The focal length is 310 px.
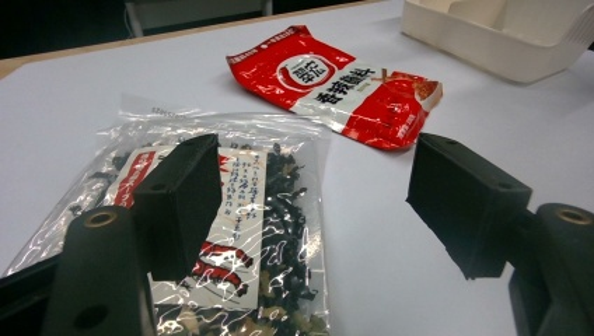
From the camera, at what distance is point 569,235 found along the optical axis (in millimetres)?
64

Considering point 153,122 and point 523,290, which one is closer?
point 523,290

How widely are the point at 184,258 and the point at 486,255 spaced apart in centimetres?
8.0

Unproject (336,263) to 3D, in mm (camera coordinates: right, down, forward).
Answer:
(25, 59, 188)

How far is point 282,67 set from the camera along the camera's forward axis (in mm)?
357

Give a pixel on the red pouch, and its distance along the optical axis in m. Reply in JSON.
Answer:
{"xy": [336, 84], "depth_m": 0.337}

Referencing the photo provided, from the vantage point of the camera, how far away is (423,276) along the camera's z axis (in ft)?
0.608

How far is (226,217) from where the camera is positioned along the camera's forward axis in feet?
0.587

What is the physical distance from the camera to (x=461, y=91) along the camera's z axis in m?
0.358

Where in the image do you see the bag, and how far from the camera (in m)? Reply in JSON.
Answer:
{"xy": [244, 210], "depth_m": 0.185}

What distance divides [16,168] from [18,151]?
0.022 meters

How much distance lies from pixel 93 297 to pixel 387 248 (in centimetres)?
17.7

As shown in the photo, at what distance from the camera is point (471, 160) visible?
0.289 feet

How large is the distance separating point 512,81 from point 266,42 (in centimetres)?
31.2

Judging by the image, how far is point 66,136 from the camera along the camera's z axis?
0.262m

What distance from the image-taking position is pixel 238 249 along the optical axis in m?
0.165

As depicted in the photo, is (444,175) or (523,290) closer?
(523,290)

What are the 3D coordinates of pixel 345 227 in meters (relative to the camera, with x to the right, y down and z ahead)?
(0.033, 0.041, 0.209)

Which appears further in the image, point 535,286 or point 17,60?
point 17,60

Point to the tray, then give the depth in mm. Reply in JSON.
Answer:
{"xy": [489, 42], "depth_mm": 372}
